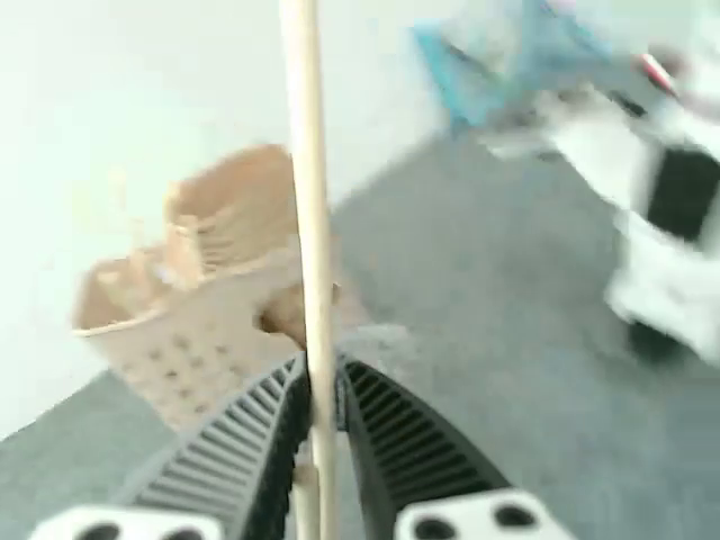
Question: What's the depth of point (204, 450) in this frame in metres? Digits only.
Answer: 0.090

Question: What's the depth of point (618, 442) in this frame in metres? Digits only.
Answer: 0.278

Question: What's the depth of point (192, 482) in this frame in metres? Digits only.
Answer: 0.083

